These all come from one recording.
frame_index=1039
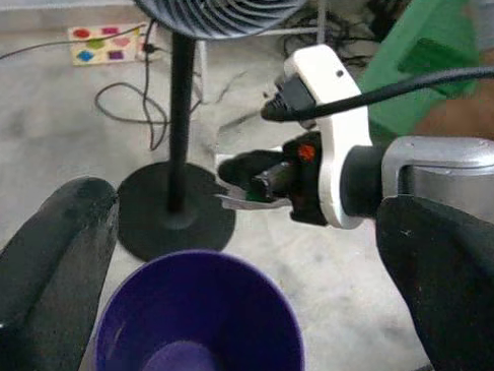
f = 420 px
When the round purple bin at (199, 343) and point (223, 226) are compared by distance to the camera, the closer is the round purple bin at (199, 343).
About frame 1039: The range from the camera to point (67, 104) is 105 centimetres.
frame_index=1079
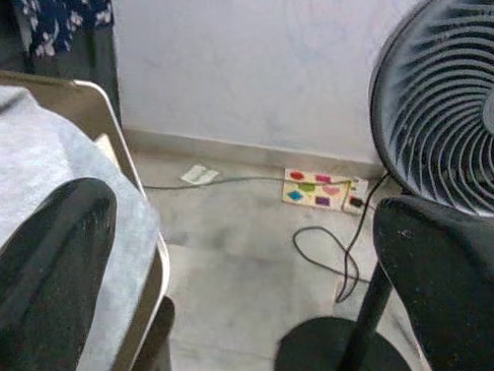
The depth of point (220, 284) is 102 centimetres.
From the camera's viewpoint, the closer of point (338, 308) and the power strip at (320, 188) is point (338, 308).
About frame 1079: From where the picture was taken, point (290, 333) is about 92 centimetres away.
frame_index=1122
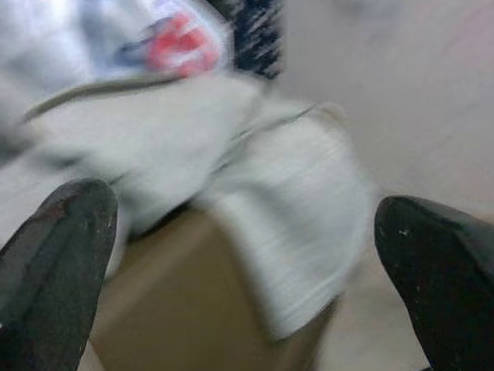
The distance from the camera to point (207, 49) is 41 centimetres.
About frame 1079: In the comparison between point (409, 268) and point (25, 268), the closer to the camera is point (25, 268).
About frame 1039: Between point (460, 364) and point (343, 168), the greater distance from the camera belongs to point (343, 168).
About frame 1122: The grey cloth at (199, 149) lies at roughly 27 centimetres from the camera.
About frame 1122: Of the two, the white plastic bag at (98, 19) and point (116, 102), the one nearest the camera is point (116, 102).
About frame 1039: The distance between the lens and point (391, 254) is 10 centimetres.
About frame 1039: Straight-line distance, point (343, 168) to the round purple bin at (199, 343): 62 centimetres.
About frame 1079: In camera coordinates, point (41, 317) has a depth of 6 centimetres.
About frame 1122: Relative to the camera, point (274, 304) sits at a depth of 30 centimetres.
